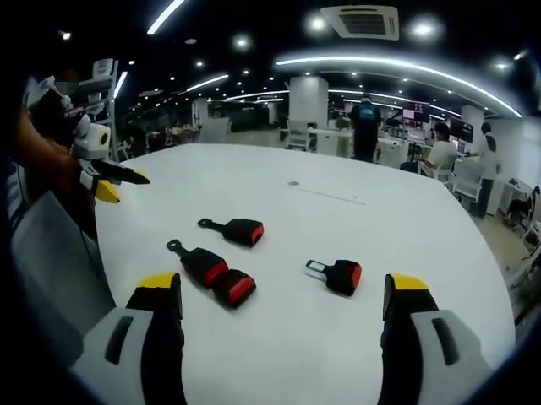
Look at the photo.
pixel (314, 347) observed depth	16 cm.
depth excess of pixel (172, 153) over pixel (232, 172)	67 cm.
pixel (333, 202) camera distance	53 cm.
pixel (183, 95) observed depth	502 cm.
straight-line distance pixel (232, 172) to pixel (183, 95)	640 cm.
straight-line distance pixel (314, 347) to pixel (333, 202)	43 cm.
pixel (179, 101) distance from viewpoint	505 cm.
